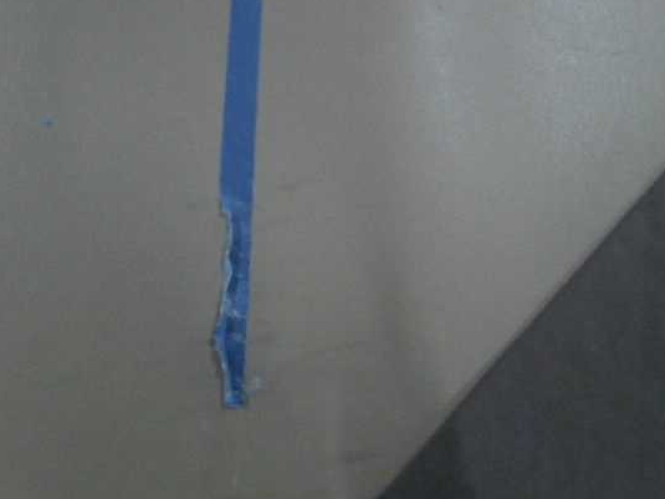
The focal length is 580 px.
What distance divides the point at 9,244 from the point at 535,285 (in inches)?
6.06

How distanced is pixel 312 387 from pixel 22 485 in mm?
80

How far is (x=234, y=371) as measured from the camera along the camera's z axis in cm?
16.5

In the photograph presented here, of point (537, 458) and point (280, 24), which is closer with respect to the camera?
point (537, 458)

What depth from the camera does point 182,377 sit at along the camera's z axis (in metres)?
0.164

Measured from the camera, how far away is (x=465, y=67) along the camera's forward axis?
186 mm

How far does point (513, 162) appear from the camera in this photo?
0.181 metres

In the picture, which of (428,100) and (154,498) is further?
(428,100)

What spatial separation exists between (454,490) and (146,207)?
0.393 ft

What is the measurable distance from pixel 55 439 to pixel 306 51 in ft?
0.440

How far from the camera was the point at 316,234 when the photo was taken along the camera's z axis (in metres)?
0.173

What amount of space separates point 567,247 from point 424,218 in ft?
0.149

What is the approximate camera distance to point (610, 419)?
16.7cm

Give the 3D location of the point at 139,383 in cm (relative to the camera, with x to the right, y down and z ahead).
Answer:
(-5.3, 3.7, 16.3)

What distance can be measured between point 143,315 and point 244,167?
5.2 cm

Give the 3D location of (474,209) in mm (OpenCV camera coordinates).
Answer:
(44, -12, 177)

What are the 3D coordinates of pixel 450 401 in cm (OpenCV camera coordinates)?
(3.4, 4.4, 16.6)

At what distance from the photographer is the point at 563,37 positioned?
19.0 cm

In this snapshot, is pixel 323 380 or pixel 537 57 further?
pixel 537 57

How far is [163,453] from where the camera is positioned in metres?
0.160

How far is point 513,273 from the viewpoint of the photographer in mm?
174
